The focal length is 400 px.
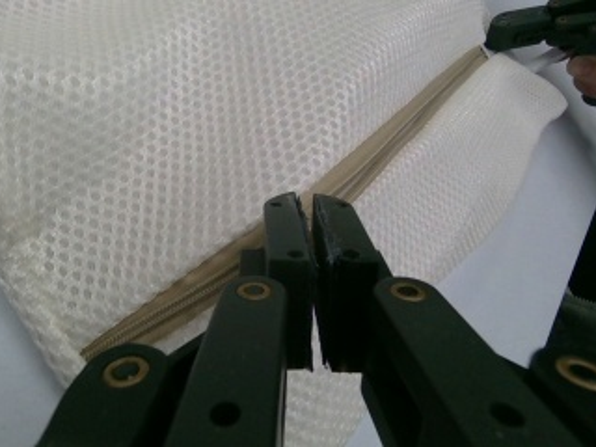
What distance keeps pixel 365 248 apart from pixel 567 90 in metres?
0.445

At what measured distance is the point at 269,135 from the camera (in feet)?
0.517

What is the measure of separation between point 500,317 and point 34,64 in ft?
0.887

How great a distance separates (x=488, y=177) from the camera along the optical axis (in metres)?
0.261

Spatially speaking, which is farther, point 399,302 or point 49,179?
point 49,179

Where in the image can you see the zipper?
(392, 140)

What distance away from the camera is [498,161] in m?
0.274

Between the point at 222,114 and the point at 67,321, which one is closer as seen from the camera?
the point at 67,321

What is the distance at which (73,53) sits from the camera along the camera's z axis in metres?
0.113

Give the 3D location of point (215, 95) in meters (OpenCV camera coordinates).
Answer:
(-0.032, -0.049, 0.152)

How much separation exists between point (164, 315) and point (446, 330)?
0.082m

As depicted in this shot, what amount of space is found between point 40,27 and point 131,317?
0.302ft

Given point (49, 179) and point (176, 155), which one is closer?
point (49, 179)

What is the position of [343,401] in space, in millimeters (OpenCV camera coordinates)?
(16, 64, 147)

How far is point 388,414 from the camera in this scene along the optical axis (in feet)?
0.238

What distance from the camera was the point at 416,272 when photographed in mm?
198

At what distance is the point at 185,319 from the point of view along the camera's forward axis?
0.397 ft

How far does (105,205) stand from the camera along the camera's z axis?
0.365ft
